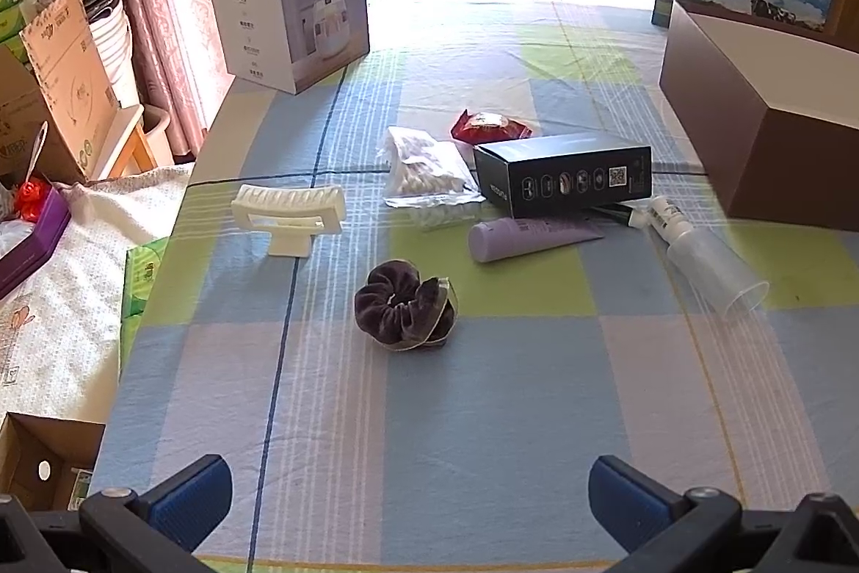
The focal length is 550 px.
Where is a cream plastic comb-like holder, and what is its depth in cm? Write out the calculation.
Pixel: (288, 216)
Edge pixels: (288, 255), (289, 189)
Span in the image = √((289 - 288)² + (255 - 189)²) = 66 px
Real span ≈ 5.3 cm
Distance = focal length · real span / span in the image = 550 · 5.3 / 66 = 44.2 cm
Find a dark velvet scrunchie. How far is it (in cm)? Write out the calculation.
Pixel: (407, 312)
Edge pixels: (360, 288), (450, 328)
Span in the image = √((450 - 360)² + (328 - 288)²) = 98 px
Real span ≈ 6.4 cm
Distance = focal length · real span / span in the image = 550 · 6.4 / 98 = 35.9 cm
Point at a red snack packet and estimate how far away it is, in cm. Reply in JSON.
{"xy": [484, 126], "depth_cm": 48.6}
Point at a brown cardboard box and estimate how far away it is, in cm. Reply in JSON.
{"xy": [68, 93], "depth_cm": 99.6}
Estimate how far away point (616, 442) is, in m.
0.316
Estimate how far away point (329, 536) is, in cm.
28.8
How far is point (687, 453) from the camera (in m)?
0.307
